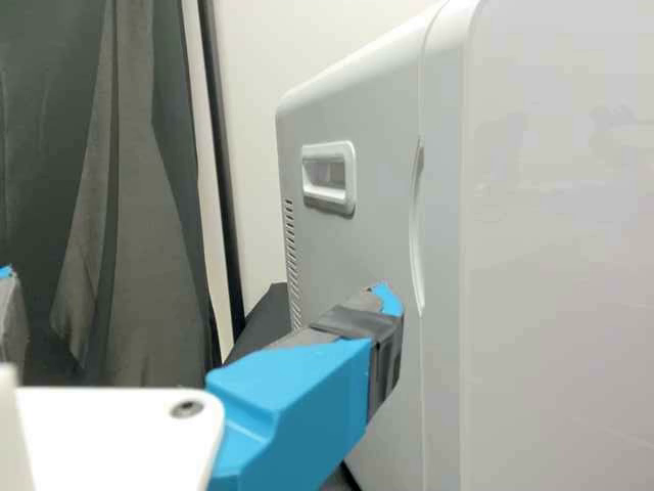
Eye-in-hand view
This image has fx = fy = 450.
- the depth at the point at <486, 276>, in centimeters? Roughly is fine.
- 23 cm
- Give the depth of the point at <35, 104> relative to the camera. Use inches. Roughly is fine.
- 44 in
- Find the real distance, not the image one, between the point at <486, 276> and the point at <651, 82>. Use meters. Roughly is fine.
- 0.12 m
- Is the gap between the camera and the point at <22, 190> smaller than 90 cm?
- no
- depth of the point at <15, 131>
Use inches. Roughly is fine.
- 44 in
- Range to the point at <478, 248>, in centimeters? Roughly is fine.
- 22 cm
